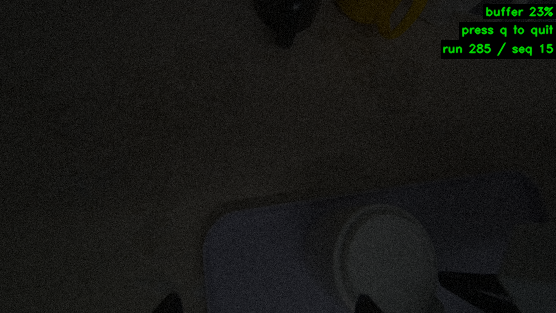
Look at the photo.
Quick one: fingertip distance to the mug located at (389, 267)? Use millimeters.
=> 124mm
